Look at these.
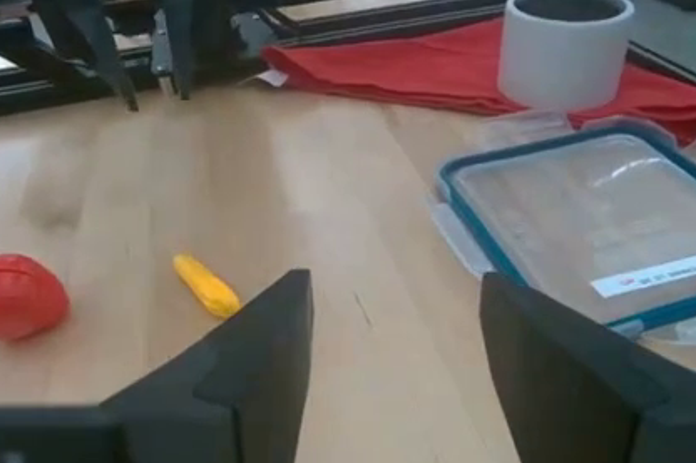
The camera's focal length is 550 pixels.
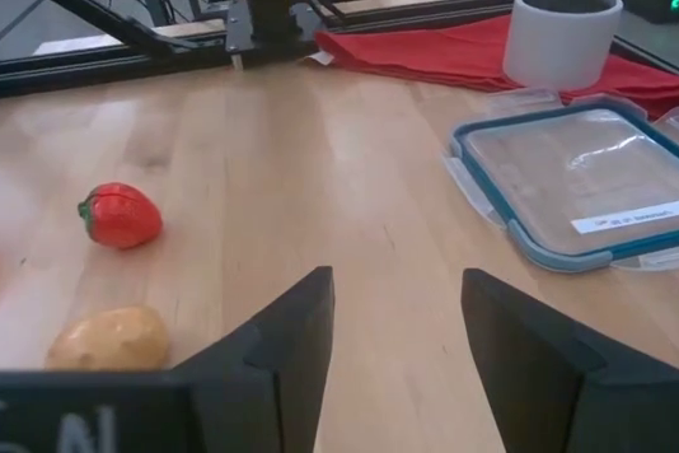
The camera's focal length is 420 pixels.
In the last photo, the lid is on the right.
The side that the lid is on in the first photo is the right.
